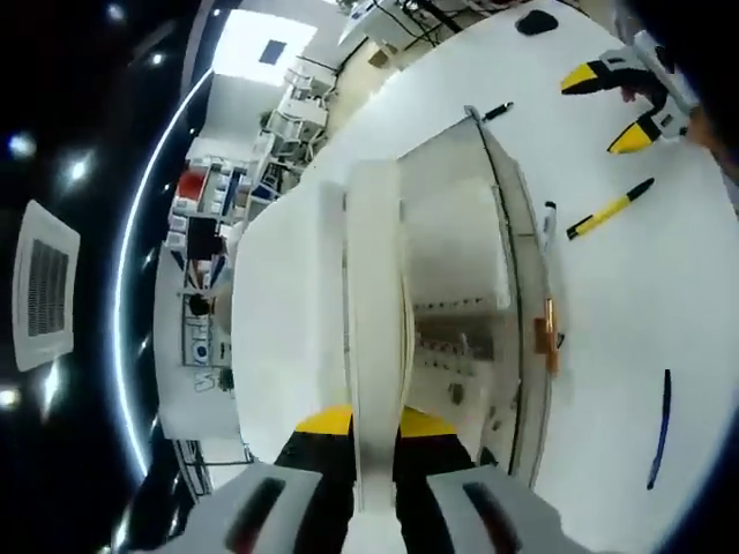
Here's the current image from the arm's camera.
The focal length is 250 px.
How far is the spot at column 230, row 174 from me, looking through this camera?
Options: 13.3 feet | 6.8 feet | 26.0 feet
13.3 feet
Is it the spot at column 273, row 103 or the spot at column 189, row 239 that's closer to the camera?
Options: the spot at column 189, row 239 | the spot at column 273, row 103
the spot at column 189, row 239
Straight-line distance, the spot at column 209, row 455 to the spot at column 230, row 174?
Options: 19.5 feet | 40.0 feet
19.5 feet
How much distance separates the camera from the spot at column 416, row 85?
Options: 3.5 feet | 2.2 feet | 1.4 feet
1.4 feet
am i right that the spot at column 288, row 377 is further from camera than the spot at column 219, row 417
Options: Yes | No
No
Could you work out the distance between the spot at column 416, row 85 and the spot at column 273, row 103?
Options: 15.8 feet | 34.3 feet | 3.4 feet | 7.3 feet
15.8 feet
